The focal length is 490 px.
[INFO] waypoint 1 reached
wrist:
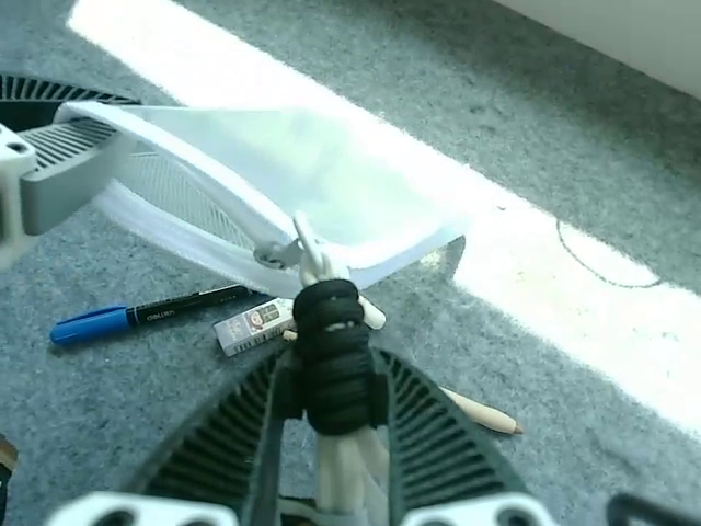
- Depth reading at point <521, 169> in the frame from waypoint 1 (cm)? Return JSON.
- {"result_cm": 36.5}
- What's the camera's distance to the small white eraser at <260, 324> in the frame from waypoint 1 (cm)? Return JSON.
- {"result_cm": 27.7}
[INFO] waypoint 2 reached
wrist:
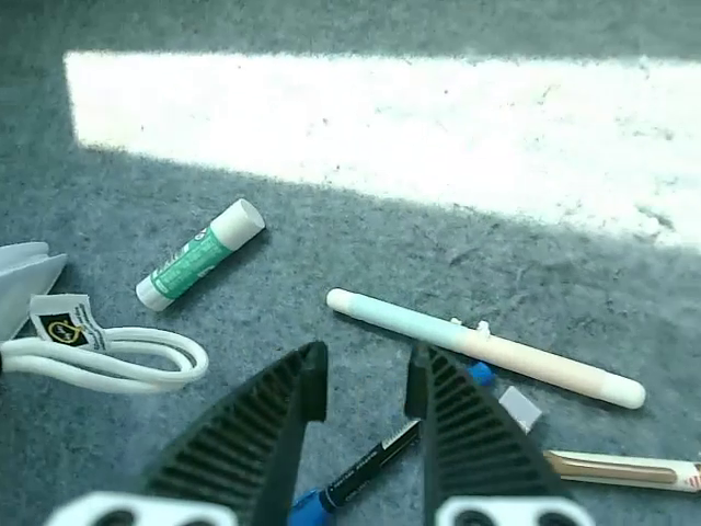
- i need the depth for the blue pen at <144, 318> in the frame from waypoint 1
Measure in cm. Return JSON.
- {"result_cm": 28.1}
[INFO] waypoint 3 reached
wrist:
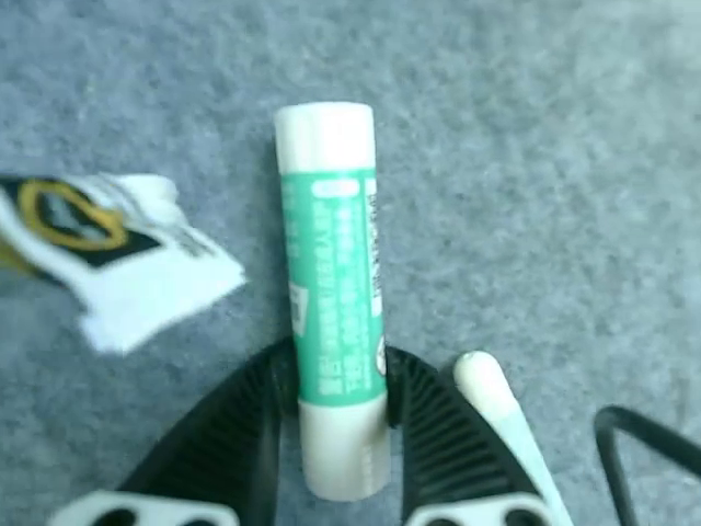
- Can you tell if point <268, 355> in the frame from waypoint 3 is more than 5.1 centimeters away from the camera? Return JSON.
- {"result": true}
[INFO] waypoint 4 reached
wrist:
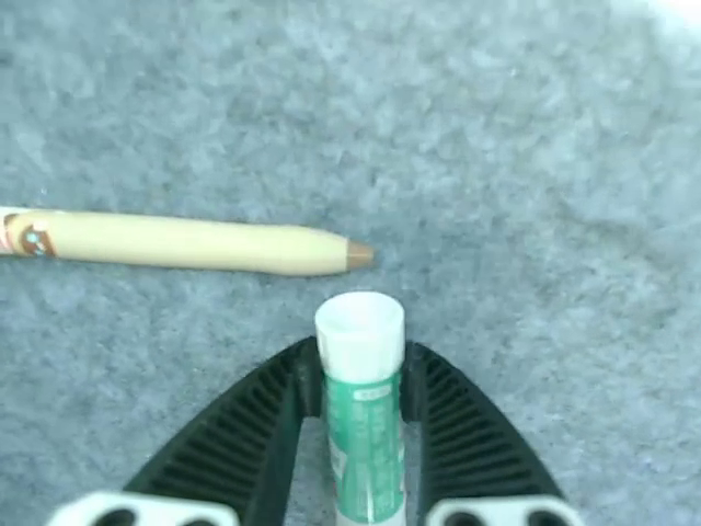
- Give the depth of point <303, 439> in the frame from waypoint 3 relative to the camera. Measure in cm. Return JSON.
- {"result_cm": 11.2}
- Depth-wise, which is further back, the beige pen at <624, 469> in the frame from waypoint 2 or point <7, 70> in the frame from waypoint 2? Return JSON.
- {"result": "point <7, 70> in the frame from waypoint 2"}
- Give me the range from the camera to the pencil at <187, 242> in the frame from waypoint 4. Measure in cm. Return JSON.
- {"result_cm": 10.6}
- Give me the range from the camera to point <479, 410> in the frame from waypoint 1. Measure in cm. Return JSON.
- {"result_cm": 27.3}
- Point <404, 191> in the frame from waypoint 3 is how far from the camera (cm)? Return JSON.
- {"result_cm": 11.0}
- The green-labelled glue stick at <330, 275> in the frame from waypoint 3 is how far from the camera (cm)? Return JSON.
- {"result_cm": 10.0}
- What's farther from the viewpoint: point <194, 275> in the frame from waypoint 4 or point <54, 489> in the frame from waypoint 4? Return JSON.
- {"result": "point <54, 489> in the frame from waypoint 4"}
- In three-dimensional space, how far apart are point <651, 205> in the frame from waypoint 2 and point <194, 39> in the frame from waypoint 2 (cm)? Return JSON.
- {"result_cm": 27.8}
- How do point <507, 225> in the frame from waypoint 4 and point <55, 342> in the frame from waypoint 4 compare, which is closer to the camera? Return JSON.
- {"result": "point <507, 225> in the frame from waypoint 4"}
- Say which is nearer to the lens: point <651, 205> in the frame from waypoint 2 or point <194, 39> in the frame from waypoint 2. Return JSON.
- {"result": "point <651, 205> in the frame from waypoint 2"}
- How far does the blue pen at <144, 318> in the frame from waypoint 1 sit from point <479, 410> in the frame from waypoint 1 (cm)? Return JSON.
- {"result_cm": 19.5}
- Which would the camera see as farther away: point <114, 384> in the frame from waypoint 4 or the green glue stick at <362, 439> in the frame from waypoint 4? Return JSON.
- {"result": "point <114, 384> in the frame from waypoint 4"}
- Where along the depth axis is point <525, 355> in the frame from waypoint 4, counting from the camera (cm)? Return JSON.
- {"result_cm": 12.7}
